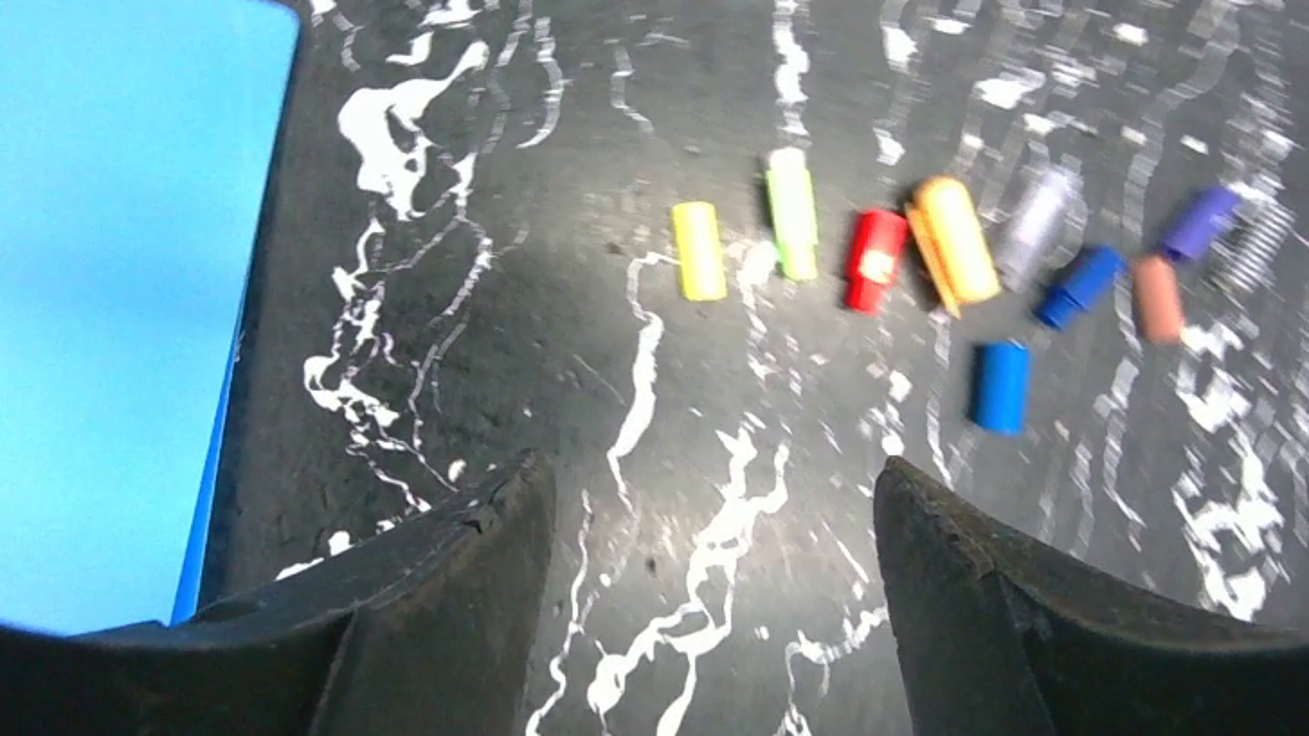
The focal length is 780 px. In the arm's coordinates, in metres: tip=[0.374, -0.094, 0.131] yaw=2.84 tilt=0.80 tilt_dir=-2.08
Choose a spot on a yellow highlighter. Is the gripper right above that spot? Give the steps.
Yellow highlighter: pixel (697, 243)
Spot straight below the gripper: (647, 395)
Gap right in the image ≈ 0.016 m
Gap up in the image ≈ 0.050 m
Image right, in the arm's axes = (cos(yaw), sin(yaw)) = (cos(2.84), sin(2.84)) = (-0.955, 0.297)
Image up, in the arm's axes = (-sin(yaw), cos(yaw)) = (-0.297, -0.955)
Move = gap right × image right + gap up × image up = 0.016 × (-0.955, 0.297) + 0.050 × (-0.297, -0.955) = (-0.030, -0.043) m
Goal = tip + move = (0.374, -0.094) + (-0.030, -0.043) = (0.344, -0.137) m
Distance to move = √((-0.030)² + (-0.043)²) = 0.052 m
Lined up (within 0.02 m)? 0.052 ≥ 0.02, so no
